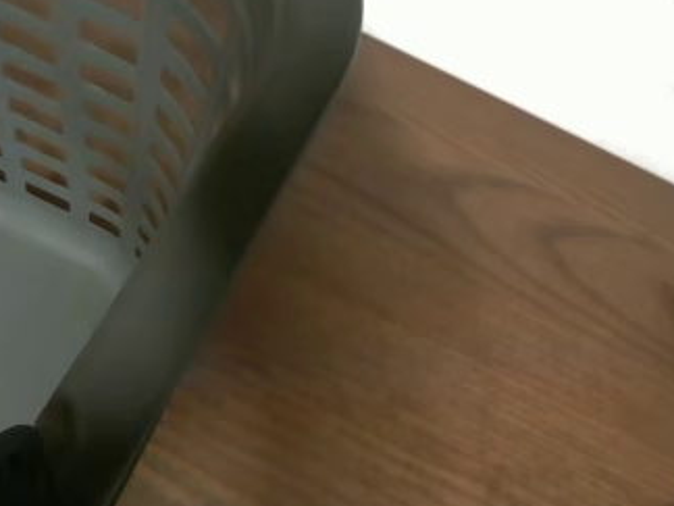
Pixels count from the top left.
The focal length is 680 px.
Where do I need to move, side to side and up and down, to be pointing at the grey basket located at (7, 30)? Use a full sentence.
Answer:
The in-plane displacement between the gripper axis and the grey basket located at (7, 30) amounts to 134 mm left and 29 mm up.
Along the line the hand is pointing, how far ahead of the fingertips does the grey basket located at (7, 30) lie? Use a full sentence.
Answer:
Counting only the direction the gripper points, the grey basket located at (7, 30) is ahead of the jaw tips by 188 mm.
